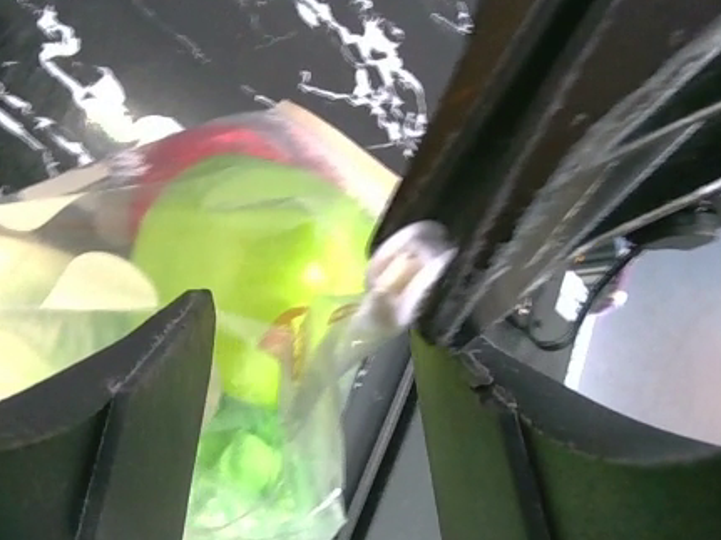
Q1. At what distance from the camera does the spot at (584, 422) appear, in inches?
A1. Somewhere near 3.2 in.

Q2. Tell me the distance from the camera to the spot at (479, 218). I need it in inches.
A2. Roughly 3.6 in.

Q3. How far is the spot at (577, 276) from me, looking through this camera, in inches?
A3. The spot at (577, 276) sits about 20.2 in away.

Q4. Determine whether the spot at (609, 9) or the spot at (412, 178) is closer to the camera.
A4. The spot at (609, 9) is nearer the lens.

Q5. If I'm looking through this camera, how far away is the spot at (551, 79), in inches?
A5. Looks like 3.2 in.

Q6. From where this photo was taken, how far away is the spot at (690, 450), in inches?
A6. The depth is 2.7 in.

